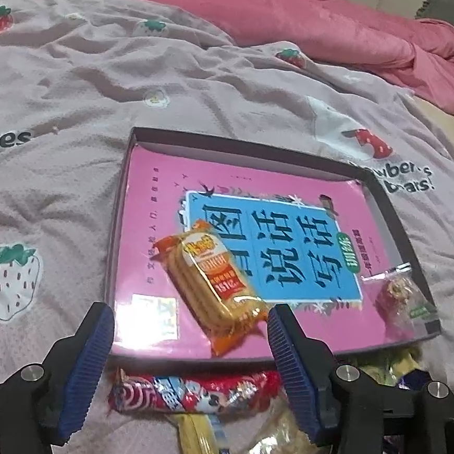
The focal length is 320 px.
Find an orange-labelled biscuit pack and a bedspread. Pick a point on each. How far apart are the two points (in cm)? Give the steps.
Orange-labelled biscuit pack: pixel (224, 303), depth ≈ 21.8 cm
Bedspread: pixel (262, 7), depth ≈ 60.6 cm
Gap in the image plane ≈ 57.6 cm
Depth gap = 60.6 - 21.8 = 38.8 cm
Straight-line distance = √(gap in the image plane² + depth gap²) = √(57.6² + 38.8²) = 69.4 cm
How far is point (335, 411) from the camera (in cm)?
6.2
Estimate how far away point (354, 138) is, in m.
0.428
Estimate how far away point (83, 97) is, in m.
0.352
